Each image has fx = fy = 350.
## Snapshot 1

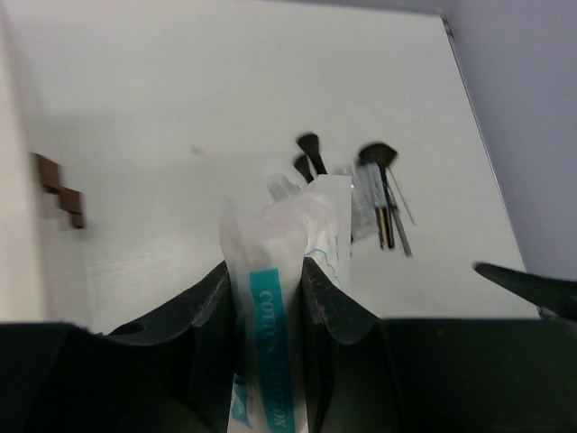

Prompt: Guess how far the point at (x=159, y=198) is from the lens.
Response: roughly 46.7 cm

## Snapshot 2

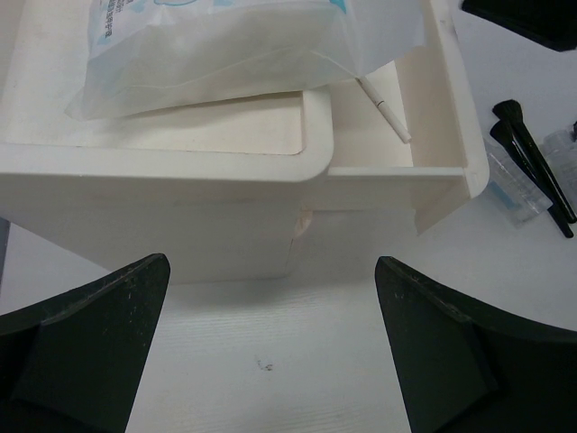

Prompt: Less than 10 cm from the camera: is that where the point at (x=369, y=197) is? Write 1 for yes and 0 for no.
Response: 0

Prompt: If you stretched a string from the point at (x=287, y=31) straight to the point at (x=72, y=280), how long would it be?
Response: roughly 36.9 cm

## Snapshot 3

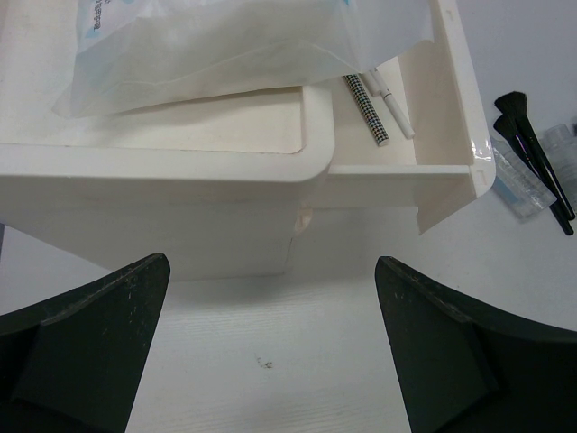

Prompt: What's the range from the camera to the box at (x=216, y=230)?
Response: roughly 22.3 cm

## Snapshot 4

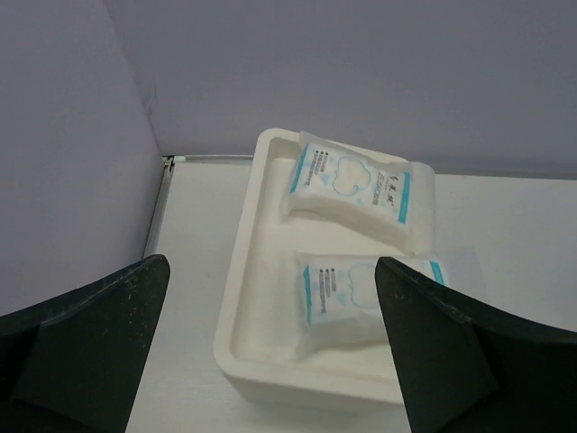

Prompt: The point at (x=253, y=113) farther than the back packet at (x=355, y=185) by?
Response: roughly 27.4 cm

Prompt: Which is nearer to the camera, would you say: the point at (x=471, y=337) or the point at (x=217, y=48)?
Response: the point at (x=471, y=337)

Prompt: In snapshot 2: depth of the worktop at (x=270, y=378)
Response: roughly 36.6 cm

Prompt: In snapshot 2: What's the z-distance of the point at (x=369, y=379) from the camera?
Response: roughly 37.0 cm

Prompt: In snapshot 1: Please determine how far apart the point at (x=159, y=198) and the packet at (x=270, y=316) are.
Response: roughly 39.2 cm

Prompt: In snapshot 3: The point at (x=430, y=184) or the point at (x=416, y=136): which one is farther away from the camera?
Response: the point at (x=416, y=136)

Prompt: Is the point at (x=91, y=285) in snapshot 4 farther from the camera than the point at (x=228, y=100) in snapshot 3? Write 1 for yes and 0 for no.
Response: 0

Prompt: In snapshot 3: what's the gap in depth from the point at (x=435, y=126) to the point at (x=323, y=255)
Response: roughly 17.9 cm

